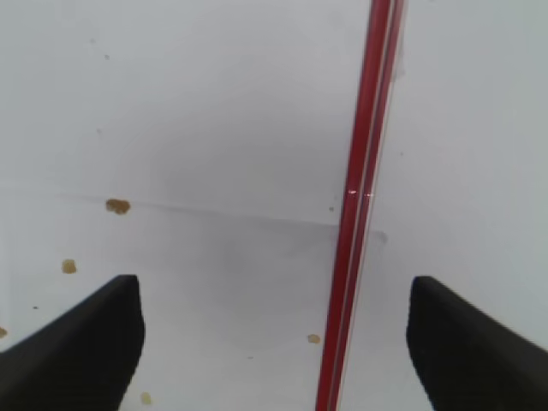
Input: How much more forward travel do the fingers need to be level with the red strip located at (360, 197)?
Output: 2 inches.
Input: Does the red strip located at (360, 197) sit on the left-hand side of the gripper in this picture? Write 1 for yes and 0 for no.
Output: 0
